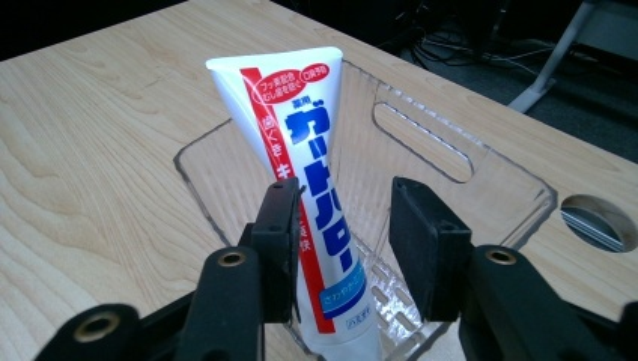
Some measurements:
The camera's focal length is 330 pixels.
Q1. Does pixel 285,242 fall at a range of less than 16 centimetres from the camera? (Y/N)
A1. Y

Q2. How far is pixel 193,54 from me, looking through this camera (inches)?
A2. 14.9 inches

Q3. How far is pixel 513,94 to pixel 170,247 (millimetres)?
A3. 1677 millimetres

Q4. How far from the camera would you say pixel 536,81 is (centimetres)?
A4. 142.9 centimetres

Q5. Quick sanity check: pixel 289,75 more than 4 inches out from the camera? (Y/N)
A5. Y

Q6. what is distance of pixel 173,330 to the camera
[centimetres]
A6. 6.3 centimetres

